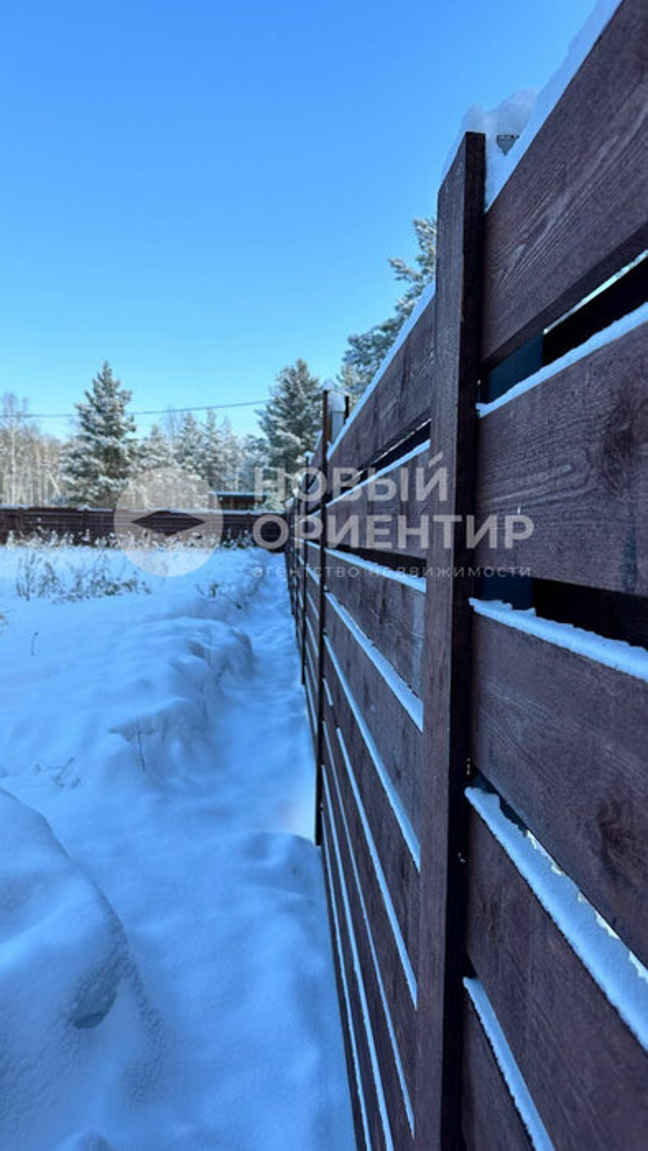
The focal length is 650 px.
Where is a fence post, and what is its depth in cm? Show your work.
Position in the image: (449, 650)
Edges: (433, 1143), (466, 140)
Size in pixels = √((466 - 433)² + (1143 - 140)²) = 1004 px
Physical size ≈ 120.5 cm
Depth = focal length × physical size / size in pixels = 650 × 120.5 / 1004 = 78.0 cm
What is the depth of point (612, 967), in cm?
51.2
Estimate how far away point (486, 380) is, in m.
0.773
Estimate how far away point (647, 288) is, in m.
0.617
